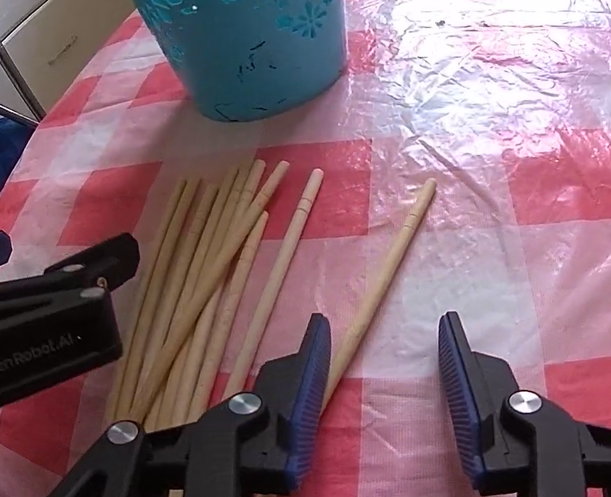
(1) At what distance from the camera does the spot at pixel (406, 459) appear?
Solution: approx. 4.2 in
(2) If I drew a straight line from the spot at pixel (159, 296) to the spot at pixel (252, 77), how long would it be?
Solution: approx. 4.5 in
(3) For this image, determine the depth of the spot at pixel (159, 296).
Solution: approx. 6.6 in
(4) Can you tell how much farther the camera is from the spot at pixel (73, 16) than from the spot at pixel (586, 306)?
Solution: approx. 36.6 in
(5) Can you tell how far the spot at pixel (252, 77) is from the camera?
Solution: approx. 7.7 in
